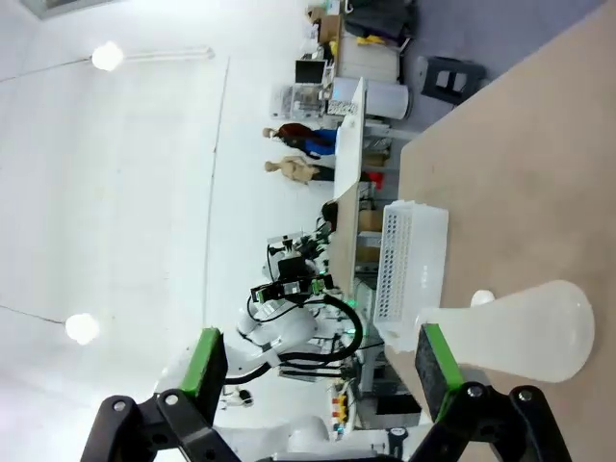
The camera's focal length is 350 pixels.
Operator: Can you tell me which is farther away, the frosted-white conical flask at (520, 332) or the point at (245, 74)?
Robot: My answer is the point at (245, 74).
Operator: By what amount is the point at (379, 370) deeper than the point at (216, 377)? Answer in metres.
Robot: Depth difference is 1.87 m.
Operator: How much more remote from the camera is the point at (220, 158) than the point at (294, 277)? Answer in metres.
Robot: Approximately 3.83 m.
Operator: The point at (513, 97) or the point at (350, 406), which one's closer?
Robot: I'd say the point at (513, 97).
